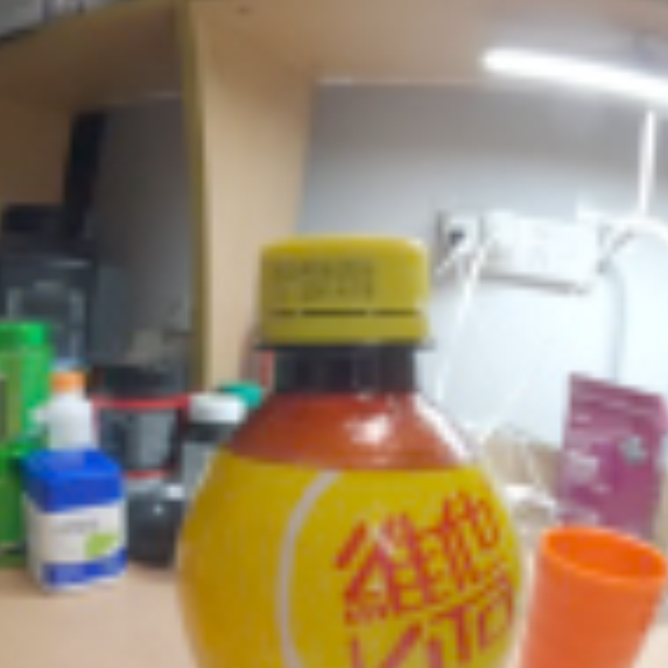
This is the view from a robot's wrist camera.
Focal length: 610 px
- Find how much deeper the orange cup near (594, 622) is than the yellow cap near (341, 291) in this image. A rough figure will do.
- The gap is 167 millimeters.
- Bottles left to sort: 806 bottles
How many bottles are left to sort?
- 806 bottles
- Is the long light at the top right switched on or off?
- It is switched on.
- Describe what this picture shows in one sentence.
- A drink bottle with a yellow cap and yellow label stands in front of a wooden desk area with an orange cup, several small containers and a wall socket behind it.
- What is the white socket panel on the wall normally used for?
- It is used to plug in and power electrical devices.
